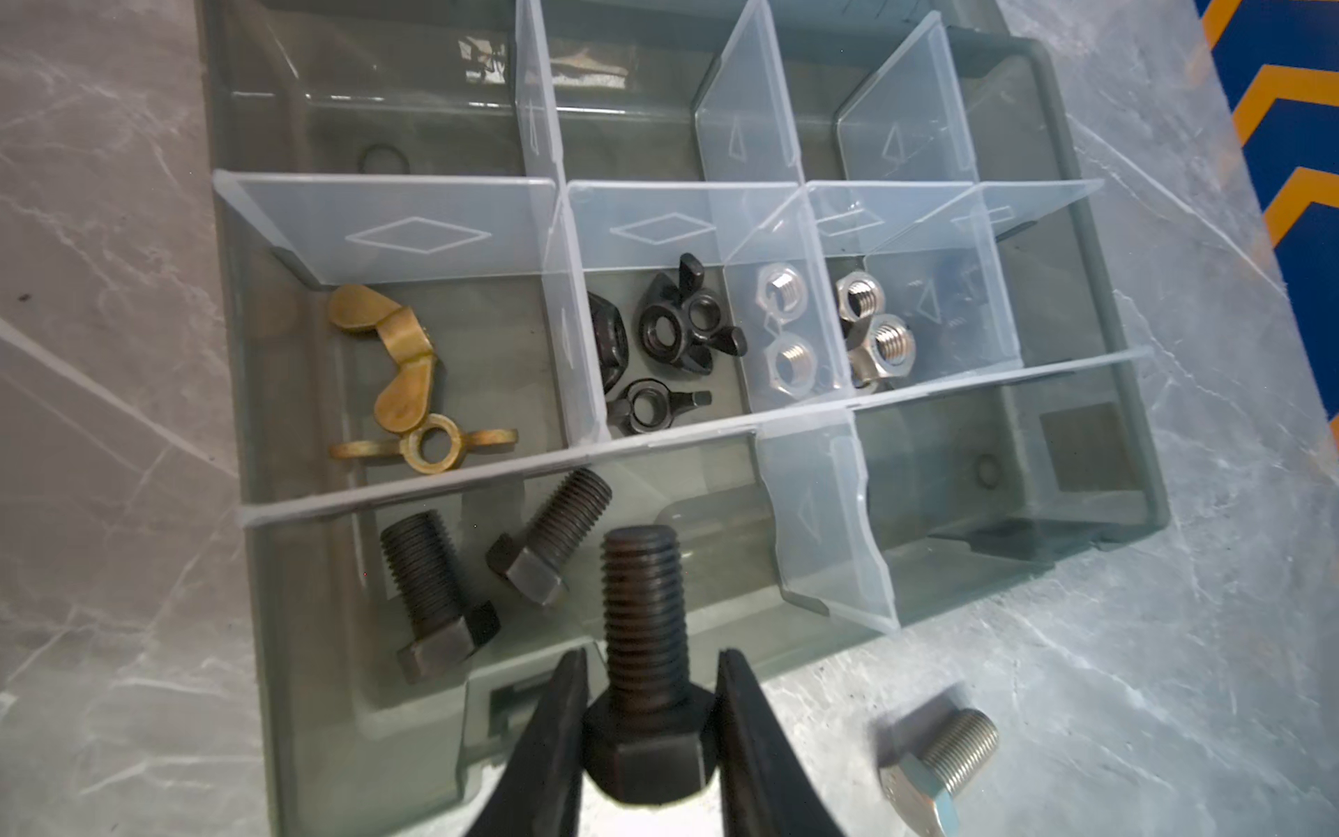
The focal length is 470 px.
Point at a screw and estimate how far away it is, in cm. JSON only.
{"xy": [453, 629], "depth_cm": 12.5}
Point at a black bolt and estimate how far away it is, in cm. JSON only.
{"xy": [527, 562], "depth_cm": 13.4}
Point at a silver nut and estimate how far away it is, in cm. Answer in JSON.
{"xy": [858, 286], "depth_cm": 20.1}
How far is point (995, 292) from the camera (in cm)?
16.2
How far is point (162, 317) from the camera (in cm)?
13.8
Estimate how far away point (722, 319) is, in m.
0.183
